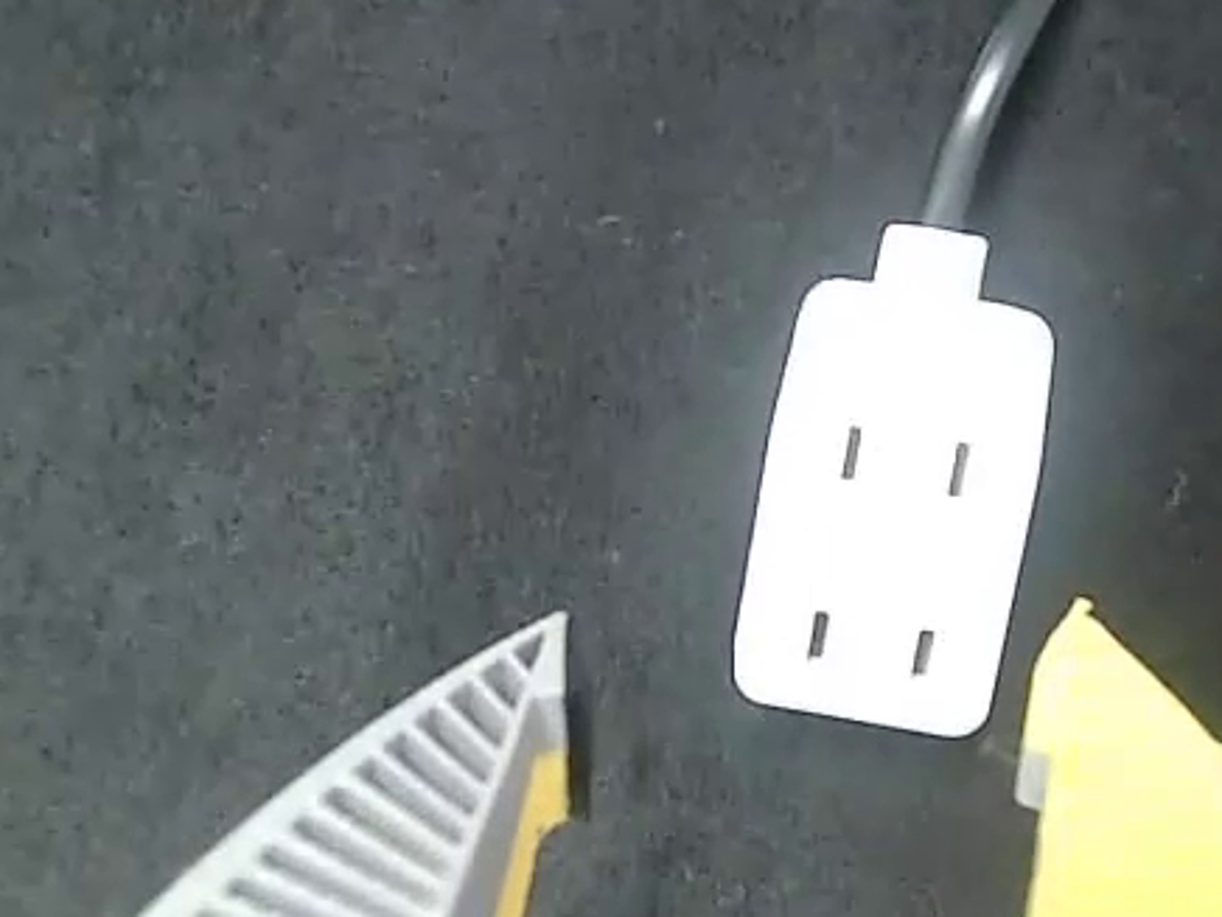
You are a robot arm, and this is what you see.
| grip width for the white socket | 3.0 centimetres |
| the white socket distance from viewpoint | 13.9 centimetres |
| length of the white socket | 5.6 centimetres |
